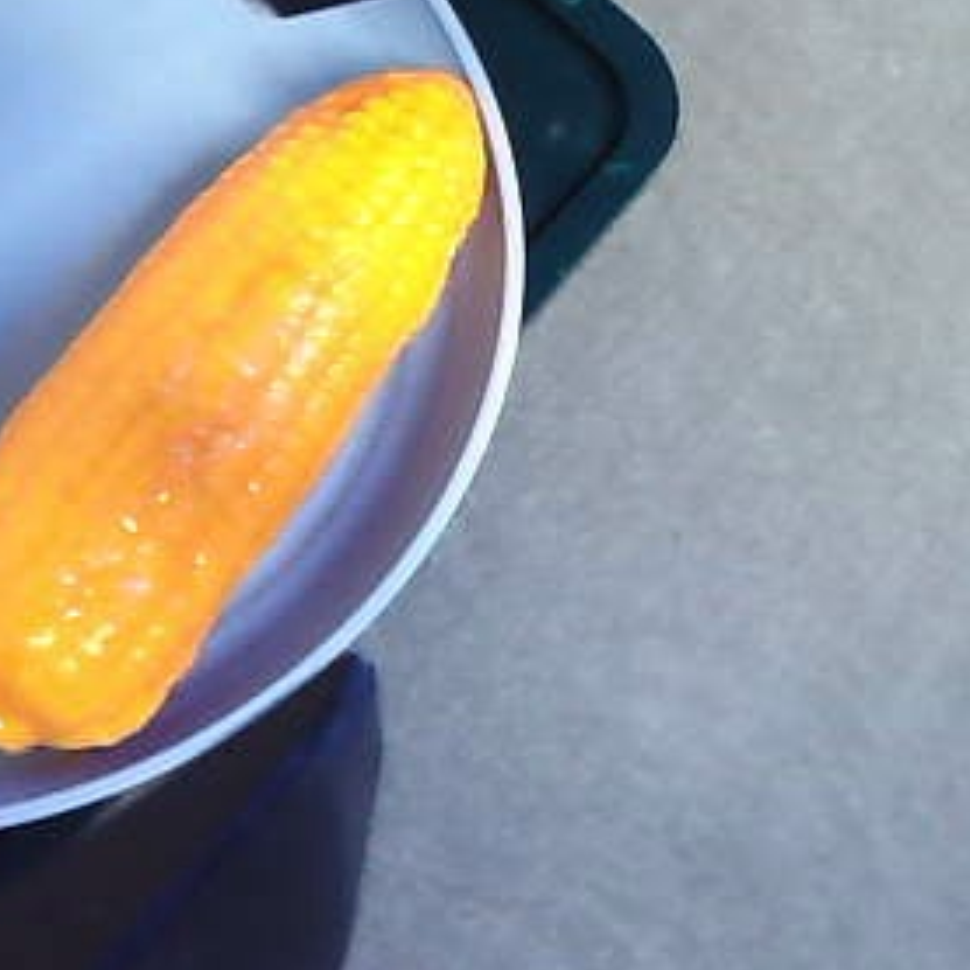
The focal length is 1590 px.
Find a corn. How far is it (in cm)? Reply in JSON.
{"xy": [162, 449], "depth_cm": 25.2}
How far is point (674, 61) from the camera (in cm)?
36.6
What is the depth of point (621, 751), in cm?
31.3
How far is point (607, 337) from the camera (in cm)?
33.9
